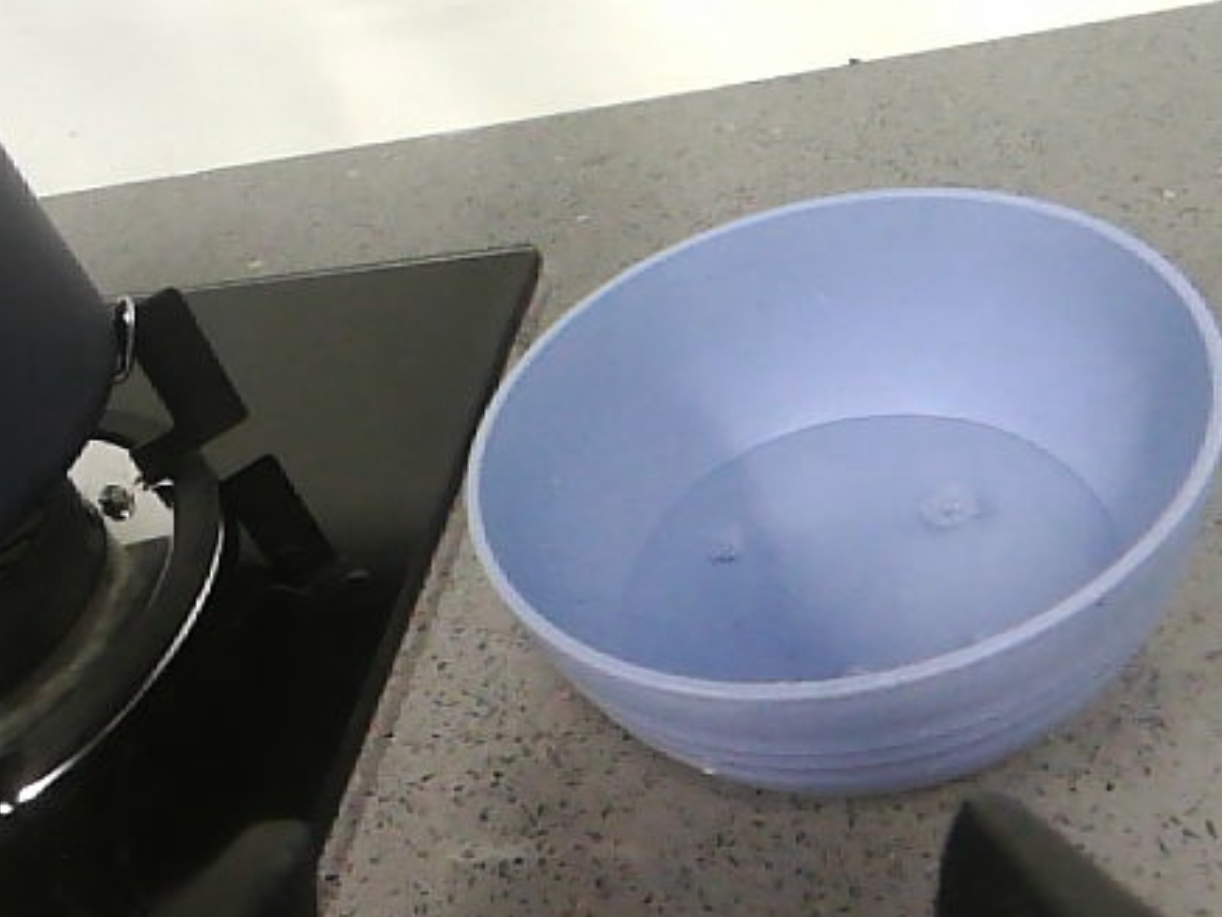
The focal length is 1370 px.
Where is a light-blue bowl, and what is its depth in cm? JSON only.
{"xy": [836, 497], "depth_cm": 33.5}
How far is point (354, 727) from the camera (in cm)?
33.7
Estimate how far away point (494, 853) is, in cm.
30.4
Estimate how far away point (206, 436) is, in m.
0.418
